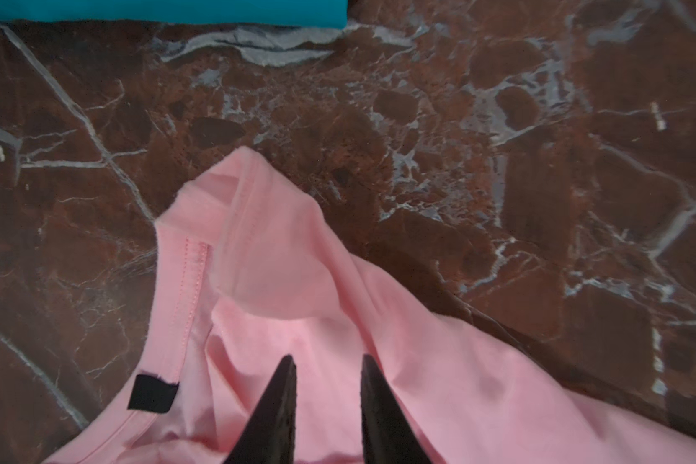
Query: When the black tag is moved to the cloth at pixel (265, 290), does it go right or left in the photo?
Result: Right.
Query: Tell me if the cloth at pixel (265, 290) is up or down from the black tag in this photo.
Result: Up.
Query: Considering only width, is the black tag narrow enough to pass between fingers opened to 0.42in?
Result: No.
